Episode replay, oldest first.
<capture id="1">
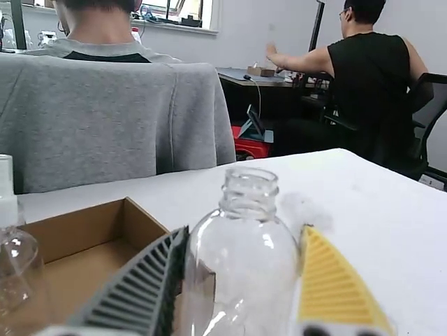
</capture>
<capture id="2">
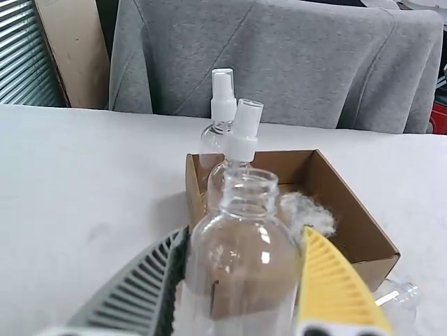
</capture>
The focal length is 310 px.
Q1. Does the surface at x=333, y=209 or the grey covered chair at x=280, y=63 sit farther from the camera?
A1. grey covered chair at x=280, y=63

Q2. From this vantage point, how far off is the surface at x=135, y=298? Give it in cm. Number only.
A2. 8.5

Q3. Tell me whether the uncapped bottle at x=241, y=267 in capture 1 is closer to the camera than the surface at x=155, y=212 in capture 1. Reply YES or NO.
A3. YES

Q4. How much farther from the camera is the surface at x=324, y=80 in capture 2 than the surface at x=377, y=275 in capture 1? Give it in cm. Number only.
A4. 11.3

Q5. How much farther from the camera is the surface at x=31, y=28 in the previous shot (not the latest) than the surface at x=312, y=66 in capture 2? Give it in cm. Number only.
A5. 142.2

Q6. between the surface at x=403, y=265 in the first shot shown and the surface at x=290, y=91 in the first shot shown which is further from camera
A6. surface at x=290, y=91 in the first shot shown

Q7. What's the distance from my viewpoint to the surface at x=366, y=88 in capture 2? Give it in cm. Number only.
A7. 51.0

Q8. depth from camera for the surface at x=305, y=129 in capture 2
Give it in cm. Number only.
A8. 50.8

